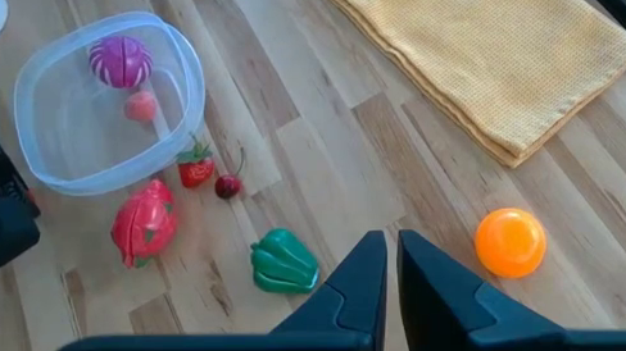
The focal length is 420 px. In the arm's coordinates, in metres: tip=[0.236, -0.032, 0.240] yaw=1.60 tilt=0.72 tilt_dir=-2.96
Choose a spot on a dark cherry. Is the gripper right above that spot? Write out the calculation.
Dark cherry: pixel (228, 186)
Going straight down, the gripper lands at: (403, 306)
Gap right in the image ≈ -0.159 m
Gap up in the image ≈ 0.108 m
Image right, in the arm's axes = (cos(yaw), sin(yaw)) = (cos(1.60), sin(1.60)) = (-0.029, 1.000)
Image up, in the arm's axes = (-sin(yaw), cos(yaw)) = (-1.000, -0.029)
Move = gap right × image right + gap up × image up = -0.159 × (-0.029, 1.000) + 0.108 × (-1.000, -0.029) = (-0.103, -0.162) m
New position = tip + move = (0.236, -0.032) + (-0.103, -0.162) = (0.133, -0.194) m
Distance to move = √((-0.103)² + (-0.162)²) = 0.192 m
Lined up (within 0.02 m)? 0.192 ≥ 0.02, so no
